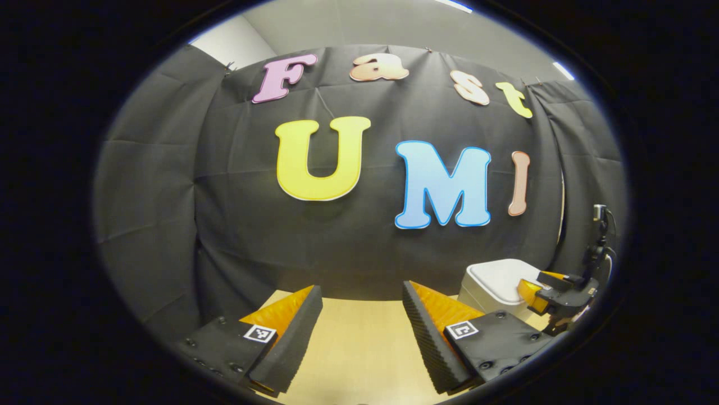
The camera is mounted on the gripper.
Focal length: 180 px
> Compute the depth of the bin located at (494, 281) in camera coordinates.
Roughly 29.7 cm.
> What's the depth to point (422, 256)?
Roughly 60.8 cm.
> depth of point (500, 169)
Roughly 56.6 cm.
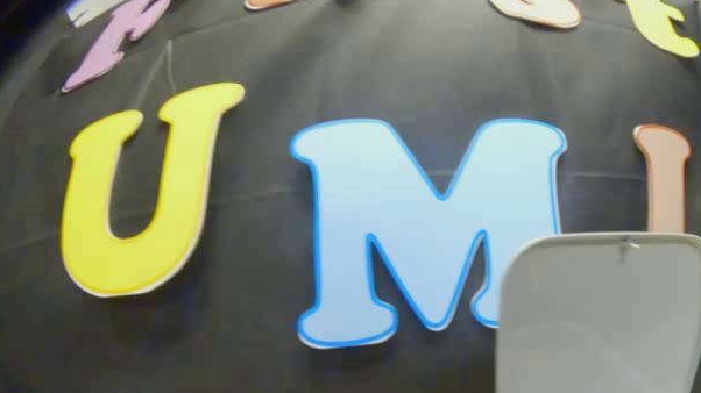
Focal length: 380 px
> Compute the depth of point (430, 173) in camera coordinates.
Roughly 50.3 cm.
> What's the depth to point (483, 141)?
Roughly 50.4 cm.
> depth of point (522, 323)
Roughly 22.1 cm.
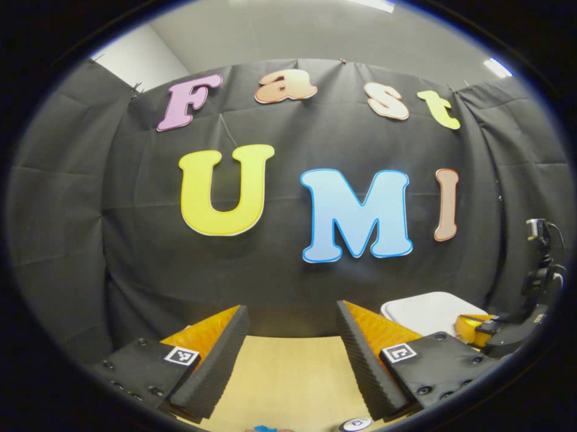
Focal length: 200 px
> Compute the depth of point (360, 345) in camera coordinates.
Roughly 7.0 cm.
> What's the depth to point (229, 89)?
Roughly 66.1 cm.
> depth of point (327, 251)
Roughly 58.4 cm.
